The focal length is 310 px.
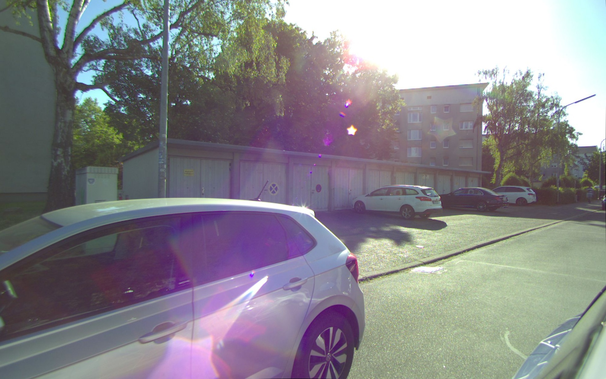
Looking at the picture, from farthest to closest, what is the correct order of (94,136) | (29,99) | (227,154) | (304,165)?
(94,136) > (29,99) > (304,165) > (227,154)

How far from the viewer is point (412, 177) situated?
21612 mm

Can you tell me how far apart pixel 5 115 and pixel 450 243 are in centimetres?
2165

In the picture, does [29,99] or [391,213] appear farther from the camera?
[29,99]

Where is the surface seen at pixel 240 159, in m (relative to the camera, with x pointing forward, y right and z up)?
(13.05, -2.44, 1.06)

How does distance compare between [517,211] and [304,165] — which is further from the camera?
[517,211]

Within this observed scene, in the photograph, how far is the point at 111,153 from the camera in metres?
40.8

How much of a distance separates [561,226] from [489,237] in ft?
17.3

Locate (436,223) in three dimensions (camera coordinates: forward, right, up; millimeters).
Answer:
(12356, 5419, -1425)

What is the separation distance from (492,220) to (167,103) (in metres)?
13.7

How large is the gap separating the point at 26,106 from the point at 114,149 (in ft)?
84.0

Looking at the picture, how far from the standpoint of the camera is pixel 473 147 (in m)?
47.1

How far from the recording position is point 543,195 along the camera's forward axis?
87.0 feet

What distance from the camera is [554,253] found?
24.1ft

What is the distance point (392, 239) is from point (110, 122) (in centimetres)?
1562

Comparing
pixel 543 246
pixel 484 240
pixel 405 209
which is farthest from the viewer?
pixel 405 209

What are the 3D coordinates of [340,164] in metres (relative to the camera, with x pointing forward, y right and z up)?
(16.73, 2.20, 1.11)

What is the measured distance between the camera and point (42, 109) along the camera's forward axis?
5011 centimetres

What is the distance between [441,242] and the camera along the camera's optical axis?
8.60 m

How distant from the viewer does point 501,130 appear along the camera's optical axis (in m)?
33.6

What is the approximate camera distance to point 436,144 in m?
48.9

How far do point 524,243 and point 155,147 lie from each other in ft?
39.2

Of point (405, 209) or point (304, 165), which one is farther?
point (304, 165)
